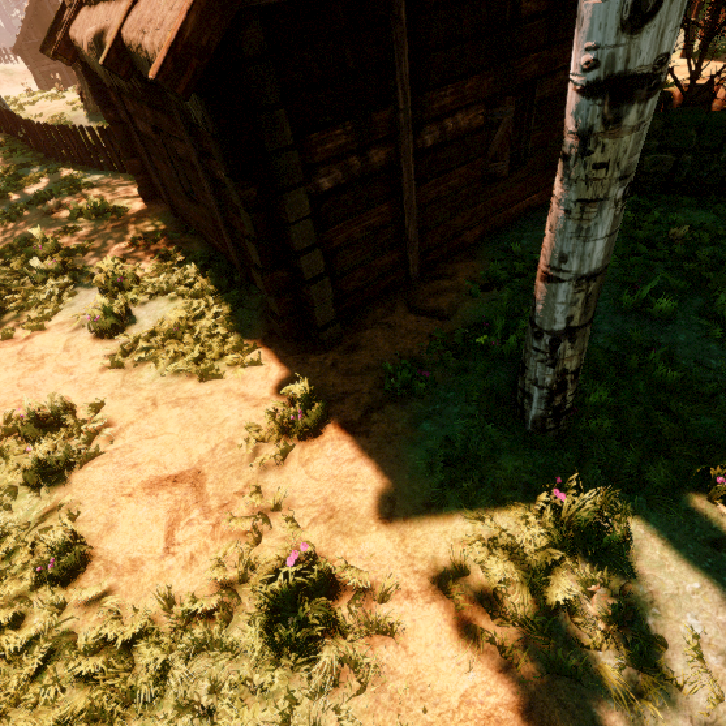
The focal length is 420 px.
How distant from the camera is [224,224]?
6.33 m

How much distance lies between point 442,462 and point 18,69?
201 feet

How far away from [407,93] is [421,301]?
2.66 meters

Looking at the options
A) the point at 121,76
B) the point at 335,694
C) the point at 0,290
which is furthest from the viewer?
the point at 0,290

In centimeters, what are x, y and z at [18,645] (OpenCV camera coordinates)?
(-282, 231, 355)

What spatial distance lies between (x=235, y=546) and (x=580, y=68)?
4386mm

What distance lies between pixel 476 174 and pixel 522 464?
4364 millimetres

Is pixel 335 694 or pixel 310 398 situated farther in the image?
pixel 310 398

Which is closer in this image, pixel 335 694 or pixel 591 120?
pixel 591 120

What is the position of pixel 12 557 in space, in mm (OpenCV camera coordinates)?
(-3429, 1891, 4198)

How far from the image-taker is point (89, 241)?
9.14 metres

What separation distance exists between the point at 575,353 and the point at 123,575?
14.8ft

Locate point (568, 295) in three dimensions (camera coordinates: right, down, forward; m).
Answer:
(1.56, -0.52, 3.12)

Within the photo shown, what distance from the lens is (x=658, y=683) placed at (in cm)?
286

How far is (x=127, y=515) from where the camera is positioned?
14.2ft

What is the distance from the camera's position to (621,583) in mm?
3308

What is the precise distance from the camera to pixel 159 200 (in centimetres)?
1053

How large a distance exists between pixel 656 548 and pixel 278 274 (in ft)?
15.0

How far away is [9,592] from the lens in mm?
3959

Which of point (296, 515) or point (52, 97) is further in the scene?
point (52, 97)

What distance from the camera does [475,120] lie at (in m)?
5.60

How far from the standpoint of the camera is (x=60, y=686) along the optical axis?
3.35 metres

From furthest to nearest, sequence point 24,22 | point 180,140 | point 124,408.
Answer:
point 24,22
point 180,140
point 124,408
